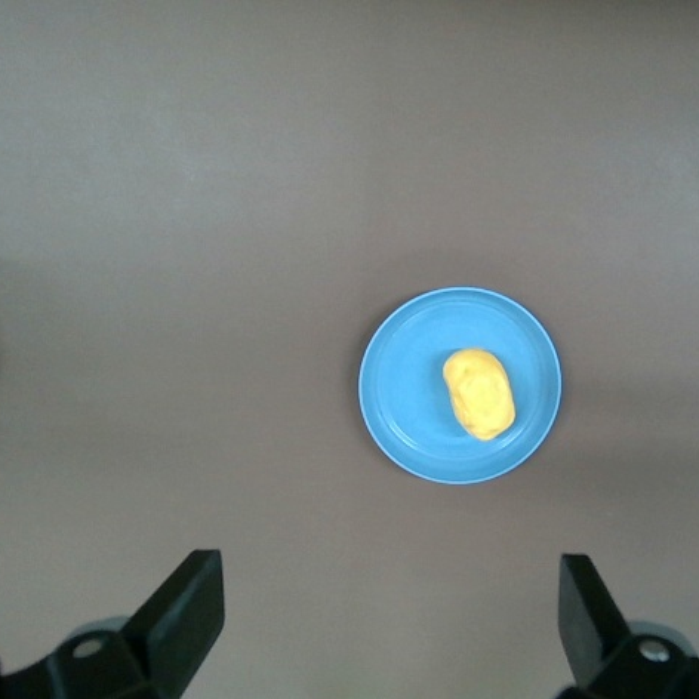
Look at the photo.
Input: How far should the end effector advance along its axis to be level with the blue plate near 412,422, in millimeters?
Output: 414 millimeters more.
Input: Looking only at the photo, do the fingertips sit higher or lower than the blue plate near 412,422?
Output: In the photo, the fingertips appear lower than the blue plate near 412,422.
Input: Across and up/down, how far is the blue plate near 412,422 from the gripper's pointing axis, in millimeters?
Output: Move the gripper 8 millimeters to the left and 54 millimeters down.
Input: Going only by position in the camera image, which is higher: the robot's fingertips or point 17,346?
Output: Point 17,346 is higher in the camera image.
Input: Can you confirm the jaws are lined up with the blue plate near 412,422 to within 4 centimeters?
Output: nope
